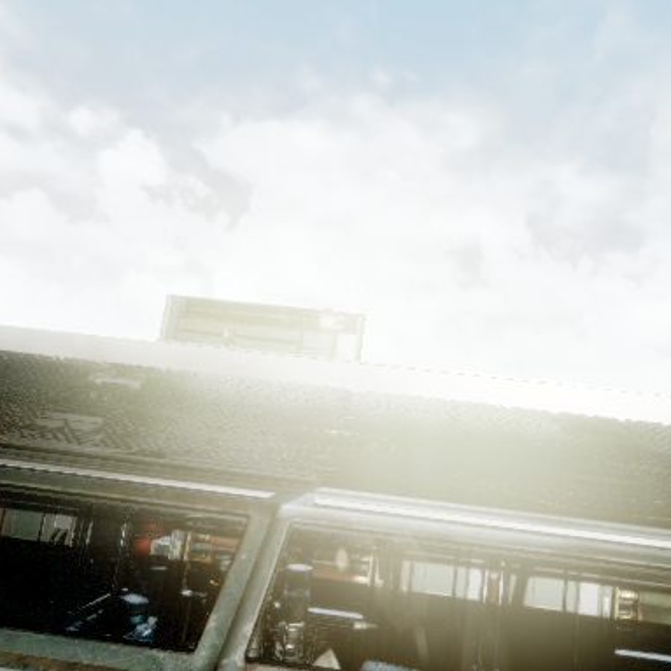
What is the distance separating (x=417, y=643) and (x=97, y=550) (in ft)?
20.2

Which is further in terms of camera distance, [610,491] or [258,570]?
[610,491]

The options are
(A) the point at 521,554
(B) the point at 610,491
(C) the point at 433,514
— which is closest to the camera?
(A) the point at 521,554

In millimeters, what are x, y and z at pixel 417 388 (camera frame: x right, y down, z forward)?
(696, 449, 4528)

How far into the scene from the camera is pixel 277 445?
12.5 feet

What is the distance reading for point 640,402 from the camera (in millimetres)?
4165

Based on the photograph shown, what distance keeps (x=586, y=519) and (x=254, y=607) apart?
2.00 meters

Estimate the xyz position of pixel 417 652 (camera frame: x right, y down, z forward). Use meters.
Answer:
(1.39, 5.21, 9.02)

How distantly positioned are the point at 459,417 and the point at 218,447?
1695 millimetres

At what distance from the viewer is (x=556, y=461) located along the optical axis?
3579mm

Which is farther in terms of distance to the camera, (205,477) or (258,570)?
(205,477)

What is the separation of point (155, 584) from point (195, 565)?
5.23ft

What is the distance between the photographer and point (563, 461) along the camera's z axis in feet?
11.7

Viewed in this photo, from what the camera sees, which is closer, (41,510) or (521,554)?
(521,554)

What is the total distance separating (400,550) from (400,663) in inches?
68.2

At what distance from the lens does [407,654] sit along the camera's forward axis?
29.7 ft

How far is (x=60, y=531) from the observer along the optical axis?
1036cm

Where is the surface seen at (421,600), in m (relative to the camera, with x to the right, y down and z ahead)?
(1.47, 4.42, 9.15)

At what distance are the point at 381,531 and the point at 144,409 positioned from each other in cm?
235

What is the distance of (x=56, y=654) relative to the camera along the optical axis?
7.15 feet

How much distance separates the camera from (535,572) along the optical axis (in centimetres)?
886

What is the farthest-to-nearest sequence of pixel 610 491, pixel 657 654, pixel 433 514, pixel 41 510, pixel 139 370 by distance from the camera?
pixel 41 510, pixel 657 654, pixel 139 370, pixel 610 491, pixel 433 514

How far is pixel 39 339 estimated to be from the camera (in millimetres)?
5226
